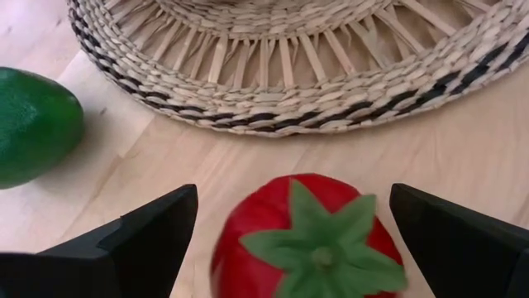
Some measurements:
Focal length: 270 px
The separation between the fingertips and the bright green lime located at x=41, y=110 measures 14.7 centimeters.
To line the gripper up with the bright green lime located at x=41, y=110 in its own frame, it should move 13.6 centimeters to the left and 2.7 centimeters up.
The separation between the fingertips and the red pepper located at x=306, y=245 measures 2.2 centimeters.
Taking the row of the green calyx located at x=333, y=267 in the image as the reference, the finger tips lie above it.
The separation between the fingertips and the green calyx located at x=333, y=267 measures 3.1 centimeters.
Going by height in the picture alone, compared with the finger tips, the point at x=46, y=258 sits lower.
